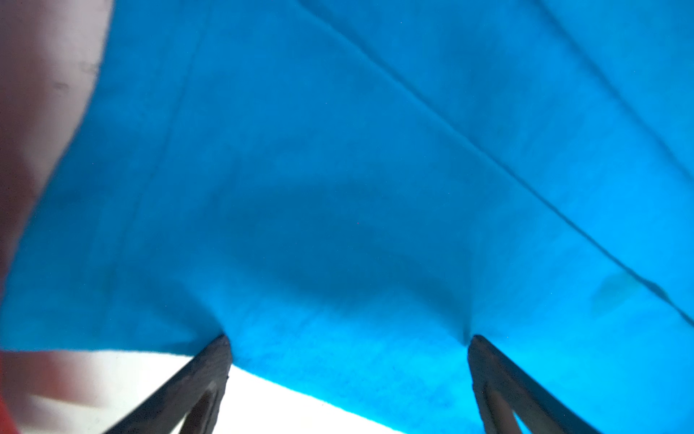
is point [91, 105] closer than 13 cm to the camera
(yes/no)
Yes

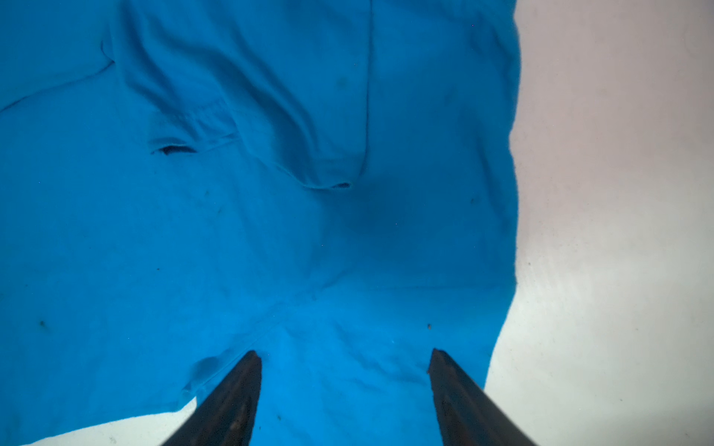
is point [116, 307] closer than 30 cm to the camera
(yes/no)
Yes

